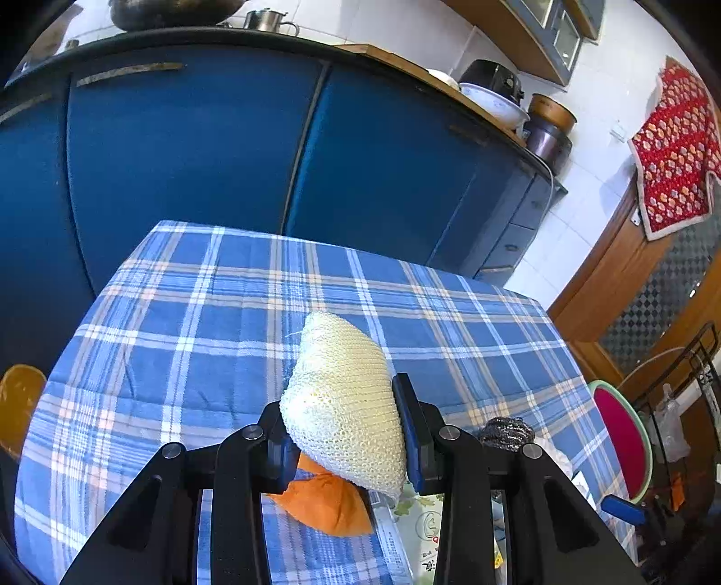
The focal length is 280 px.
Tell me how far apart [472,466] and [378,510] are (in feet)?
0.298

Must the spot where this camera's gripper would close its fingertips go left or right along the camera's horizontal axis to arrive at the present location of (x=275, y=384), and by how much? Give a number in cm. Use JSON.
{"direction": "left", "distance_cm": 5.2}

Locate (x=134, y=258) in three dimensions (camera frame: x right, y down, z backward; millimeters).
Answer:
(-216, -49, -209)

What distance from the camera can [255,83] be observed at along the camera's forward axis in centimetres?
26.9

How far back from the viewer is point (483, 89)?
48.1 centimetres

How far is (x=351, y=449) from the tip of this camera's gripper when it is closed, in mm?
59

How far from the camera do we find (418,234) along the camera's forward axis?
2.278ft

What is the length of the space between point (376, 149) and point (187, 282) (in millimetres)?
402

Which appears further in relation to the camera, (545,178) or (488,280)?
(488,280)

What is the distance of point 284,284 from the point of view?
0.246 m

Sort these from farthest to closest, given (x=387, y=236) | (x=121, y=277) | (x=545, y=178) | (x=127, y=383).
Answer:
1. (x=545, y=178)
2. (x=387, y=236)
3. (x=121, y=277)
4. (x=127, y=383)

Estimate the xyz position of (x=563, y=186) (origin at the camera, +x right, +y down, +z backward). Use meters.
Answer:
(0.943, -0.545, -0.902)

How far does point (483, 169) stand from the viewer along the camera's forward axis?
62.2cm

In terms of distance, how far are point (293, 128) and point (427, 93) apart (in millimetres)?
261

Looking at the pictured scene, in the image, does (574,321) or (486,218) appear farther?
(574,321)

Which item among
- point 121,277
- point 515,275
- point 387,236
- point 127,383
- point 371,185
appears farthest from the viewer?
point 515,275

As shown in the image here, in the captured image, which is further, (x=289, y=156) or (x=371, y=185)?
(x=371, y=185)

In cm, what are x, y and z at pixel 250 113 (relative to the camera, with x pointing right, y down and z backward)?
(-14.6, -27.4, -30.1)

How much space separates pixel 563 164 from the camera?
2.760 feet

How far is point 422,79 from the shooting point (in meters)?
0.331

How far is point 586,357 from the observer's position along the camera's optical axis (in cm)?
96.3

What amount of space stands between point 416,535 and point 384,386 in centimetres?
8.8

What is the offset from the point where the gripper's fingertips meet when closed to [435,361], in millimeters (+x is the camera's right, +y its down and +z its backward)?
(71, 12, -101)

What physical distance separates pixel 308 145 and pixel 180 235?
254 mm

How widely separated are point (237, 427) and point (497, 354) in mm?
253

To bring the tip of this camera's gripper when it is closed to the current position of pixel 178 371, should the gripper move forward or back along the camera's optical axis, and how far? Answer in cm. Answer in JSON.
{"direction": "forward", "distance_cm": 2.4}

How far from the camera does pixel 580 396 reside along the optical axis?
255 millimetres
